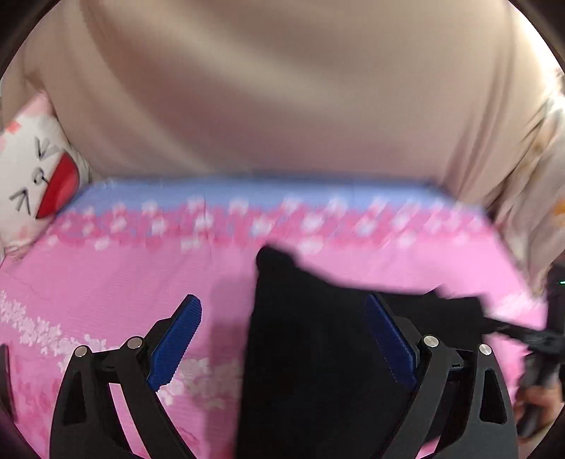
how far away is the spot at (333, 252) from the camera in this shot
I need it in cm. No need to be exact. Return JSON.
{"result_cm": 33}

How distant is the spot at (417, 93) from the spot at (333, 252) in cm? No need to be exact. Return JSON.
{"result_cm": 33}

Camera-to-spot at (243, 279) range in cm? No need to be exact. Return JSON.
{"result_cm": 27}

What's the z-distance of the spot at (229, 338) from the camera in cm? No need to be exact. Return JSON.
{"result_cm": 21}

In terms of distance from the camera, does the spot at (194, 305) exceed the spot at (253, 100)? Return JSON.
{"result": false}

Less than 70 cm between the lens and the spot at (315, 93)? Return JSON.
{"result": true}

